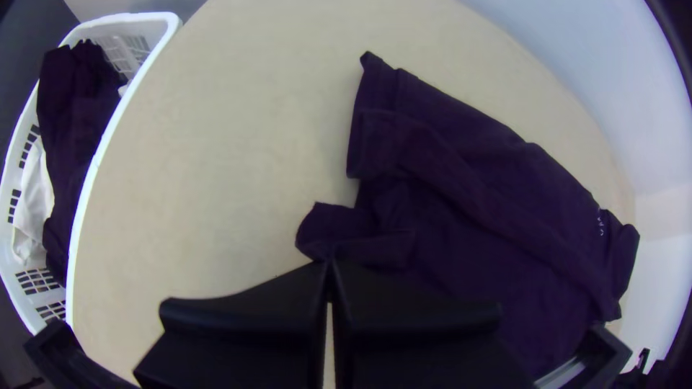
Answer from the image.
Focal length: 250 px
Relative to the camera, pixel (473, 225) sits at a depth of 189 mm.
Of the two, pixel (335, 29) and pixel (211, 290), the one nearest the camera is pixel (211, 290).
Along the camera's viewing axis, pixel (228, 179) is 191 mm out.
In camera coordinates, pixel (341, 111) has a depth of 211 mm.
The z-distance from the camera to pixel (179, 79) is 200 mm.
Measured from the camera, pixel (290, 245) is 188 mm away.
